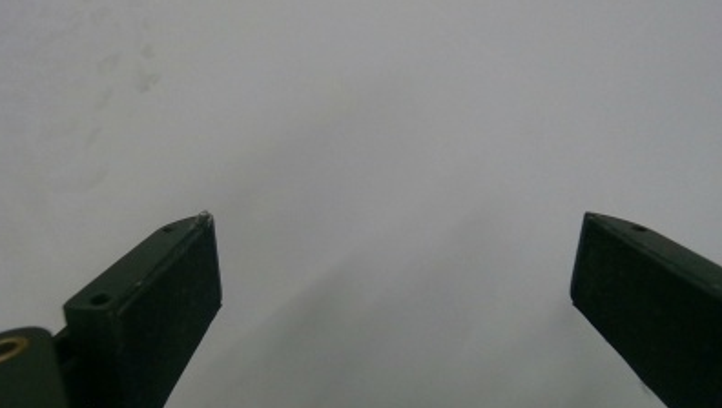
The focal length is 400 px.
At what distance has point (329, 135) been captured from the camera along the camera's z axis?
16.3cm

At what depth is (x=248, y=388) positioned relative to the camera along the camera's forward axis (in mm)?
121

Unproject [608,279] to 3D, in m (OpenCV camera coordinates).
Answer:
(0.052, 0.016, 0.084)

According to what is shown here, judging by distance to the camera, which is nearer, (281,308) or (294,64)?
(281,308)

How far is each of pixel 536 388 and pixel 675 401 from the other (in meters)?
0.046

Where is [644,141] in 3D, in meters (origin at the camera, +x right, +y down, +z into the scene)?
(0.104, -0.023, 0.147)

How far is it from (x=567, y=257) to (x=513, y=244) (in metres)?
0.017

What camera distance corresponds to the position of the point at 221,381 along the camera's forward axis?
0.122 metres

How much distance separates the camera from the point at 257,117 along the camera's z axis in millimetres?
172

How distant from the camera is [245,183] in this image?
156 mm

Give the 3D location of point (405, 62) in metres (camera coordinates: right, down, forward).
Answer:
(0.020, -0.063, 0.178)

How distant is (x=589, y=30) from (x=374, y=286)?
0.486 ft

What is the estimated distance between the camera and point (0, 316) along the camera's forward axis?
0.141m

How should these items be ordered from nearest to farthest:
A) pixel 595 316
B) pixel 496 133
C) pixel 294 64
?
1. pixel 595 316
2. pixel 496 133
3. pixel 294 64

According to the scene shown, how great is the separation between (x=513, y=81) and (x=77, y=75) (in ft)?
0.692

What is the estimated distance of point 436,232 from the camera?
0.454 ft

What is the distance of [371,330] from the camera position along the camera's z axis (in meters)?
0.125

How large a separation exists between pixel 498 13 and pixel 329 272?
14.5 cm

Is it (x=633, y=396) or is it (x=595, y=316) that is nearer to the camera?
(x=595, y=316)

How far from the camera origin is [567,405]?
0.110 meters

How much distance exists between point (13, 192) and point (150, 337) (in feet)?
0.509

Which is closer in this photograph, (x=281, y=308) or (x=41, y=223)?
(x=281, y=308)

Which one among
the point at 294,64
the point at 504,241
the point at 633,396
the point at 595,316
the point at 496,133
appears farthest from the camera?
the point at 294,64
